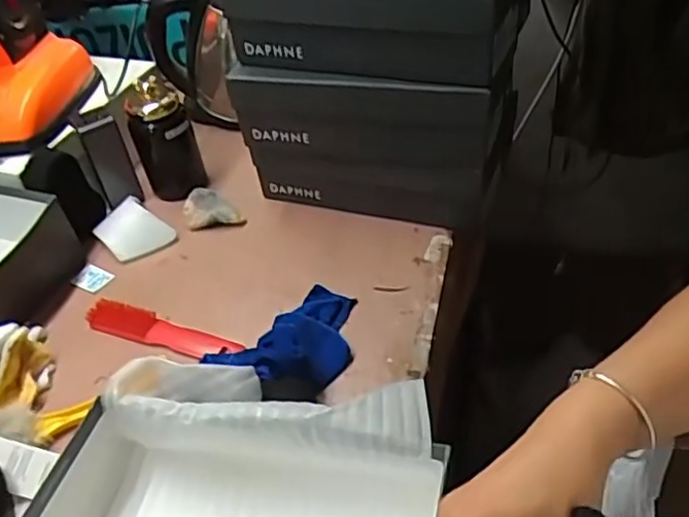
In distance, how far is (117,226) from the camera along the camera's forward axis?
811 millimetres

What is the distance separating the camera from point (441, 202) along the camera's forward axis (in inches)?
30.41

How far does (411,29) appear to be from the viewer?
63.8cm

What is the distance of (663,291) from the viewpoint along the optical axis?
3.735 feet

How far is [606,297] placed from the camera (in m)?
1.151

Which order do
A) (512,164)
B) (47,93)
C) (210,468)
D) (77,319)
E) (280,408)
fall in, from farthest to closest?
(512,164)
(47,93)
(77,319)
(210,468)
(280,408)

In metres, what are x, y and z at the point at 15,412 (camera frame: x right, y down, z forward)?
(-0.311, 0.146, 0.623)

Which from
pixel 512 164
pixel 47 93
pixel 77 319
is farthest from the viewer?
pixel 512 164

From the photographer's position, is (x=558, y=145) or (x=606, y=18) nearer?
(x=606, y=18)

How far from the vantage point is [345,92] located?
27.65 inches

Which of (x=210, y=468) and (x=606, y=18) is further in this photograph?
(x=606, y=18)

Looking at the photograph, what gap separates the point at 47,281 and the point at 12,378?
0.186 metres

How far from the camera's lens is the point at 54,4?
103.7 centimetres

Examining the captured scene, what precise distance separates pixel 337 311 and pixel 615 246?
0.602 m

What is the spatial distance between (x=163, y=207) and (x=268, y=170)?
0.157 meters

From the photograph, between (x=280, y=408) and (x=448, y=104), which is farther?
(x=448, y=104)

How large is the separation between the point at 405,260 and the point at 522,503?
1.528 feet

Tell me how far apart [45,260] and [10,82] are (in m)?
0.222

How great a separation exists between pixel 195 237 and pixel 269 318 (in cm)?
15.4

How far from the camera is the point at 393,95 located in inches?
27.08

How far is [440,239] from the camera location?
77.5 cm

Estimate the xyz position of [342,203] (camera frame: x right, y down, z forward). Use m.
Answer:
(-0.003, -0.069, 0.820)

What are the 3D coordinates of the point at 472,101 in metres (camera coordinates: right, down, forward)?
(0.129, -0.159, 0.666)
